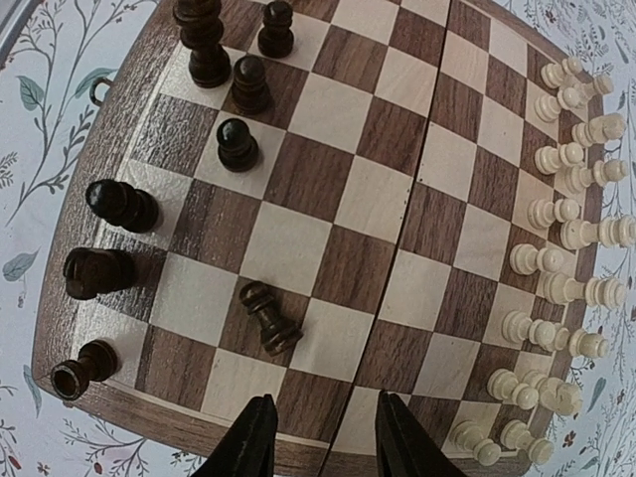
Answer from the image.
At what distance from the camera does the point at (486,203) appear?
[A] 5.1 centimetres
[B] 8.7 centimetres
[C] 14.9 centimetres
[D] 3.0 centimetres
[C]

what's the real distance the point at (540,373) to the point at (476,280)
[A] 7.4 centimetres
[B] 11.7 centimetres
[A]

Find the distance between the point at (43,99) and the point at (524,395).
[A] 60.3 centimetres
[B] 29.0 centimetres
[B]

